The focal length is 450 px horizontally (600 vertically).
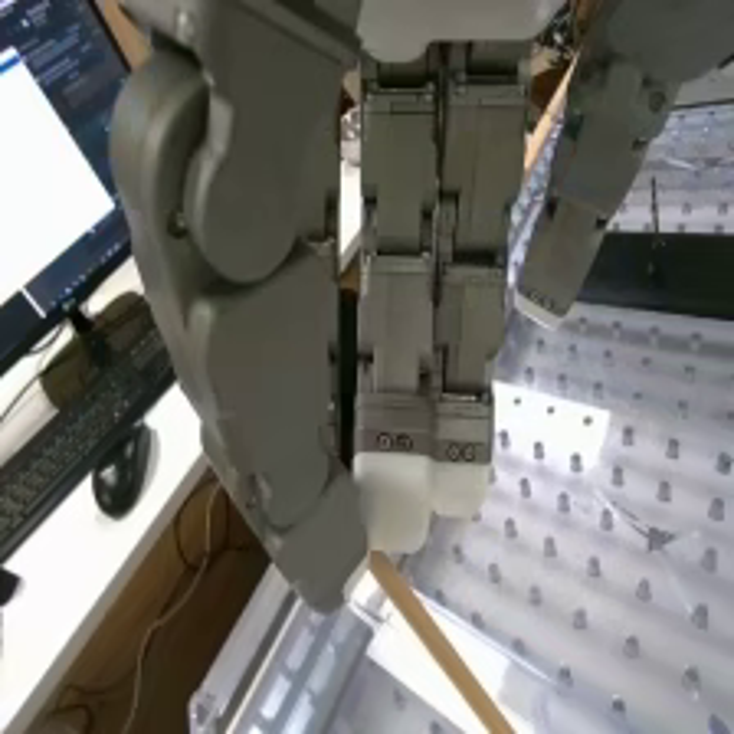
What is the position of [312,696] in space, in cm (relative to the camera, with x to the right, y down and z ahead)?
(-3.6, 15.2, 27.2)

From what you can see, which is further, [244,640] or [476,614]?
[476,614]

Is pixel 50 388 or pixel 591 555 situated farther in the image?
pixel 50 388

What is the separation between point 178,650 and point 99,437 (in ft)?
2.89

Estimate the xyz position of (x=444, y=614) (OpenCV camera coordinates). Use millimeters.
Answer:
(44, 114, 273)

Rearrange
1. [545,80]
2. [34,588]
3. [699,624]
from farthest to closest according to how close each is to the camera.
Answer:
1. [545,80]
2. [34,588]
3. [699,624]

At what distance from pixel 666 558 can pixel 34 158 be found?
0.89 m

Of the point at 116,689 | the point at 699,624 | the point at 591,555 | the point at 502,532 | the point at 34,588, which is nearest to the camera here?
the point at 699,624

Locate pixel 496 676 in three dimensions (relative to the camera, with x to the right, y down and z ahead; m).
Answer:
(0.068, 0.128, 0.244)

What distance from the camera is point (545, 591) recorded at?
26.0 cm

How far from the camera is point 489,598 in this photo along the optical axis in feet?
0.89

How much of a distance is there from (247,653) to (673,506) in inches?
9.79

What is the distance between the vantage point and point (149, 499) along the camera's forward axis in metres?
0.53

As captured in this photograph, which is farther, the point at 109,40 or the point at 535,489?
the point at 109,40

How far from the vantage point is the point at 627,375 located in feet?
1.05

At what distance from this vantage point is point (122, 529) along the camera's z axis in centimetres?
52.0

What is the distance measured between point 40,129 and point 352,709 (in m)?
0.80

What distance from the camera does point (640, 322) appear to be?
34.0 centimetres

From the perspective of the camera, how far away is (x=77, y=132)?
2.406 ft

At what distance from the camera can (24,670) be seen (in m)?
0.45

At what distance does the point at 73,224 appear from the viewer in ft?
2.44

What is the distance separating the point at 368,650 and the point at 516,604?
0.09 m

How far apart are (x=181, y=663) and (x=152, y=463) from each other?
92.2 cm
